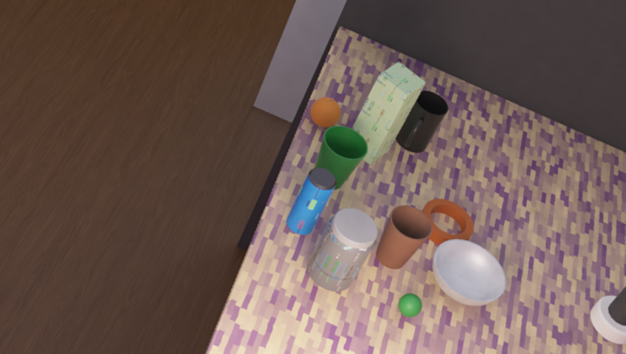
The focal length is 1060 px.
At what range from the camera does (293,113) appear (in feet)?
11.227

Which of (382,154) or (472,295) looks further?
(382,154)

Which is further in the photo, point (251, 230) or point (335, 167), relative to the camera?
point (251, 230)

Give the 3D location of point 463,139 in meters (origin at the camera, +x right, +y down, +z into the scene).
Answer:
(0.329, -0.081, 2.317)

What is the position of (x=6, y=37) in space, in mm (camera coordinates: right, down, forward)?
(-945, -431, 3281)

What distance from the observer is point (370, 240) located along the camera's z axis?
5.941 ft

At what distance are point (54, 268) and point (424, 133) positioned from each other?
3.628 feet

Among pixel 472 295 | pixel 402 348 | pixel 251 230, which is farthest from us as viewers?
pixel 251 230

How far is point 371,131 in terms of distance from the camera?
2.114 m

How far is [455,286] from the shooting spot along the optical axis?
1.995 meters

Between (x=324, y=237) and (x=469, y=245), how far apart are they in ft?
1.118

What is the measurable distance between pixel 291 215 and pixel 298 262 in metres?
0.088

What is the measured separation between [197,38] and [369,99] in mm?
1617

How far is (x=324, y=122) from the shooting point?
7.072 feet

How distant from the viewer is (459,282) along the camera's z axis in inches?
79.00

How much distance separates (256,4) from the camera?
3835 millimetres

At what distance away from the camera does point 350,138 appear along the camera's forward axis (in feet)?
6.765

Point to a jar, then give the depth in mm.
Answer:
[342, 249], 1807 mm
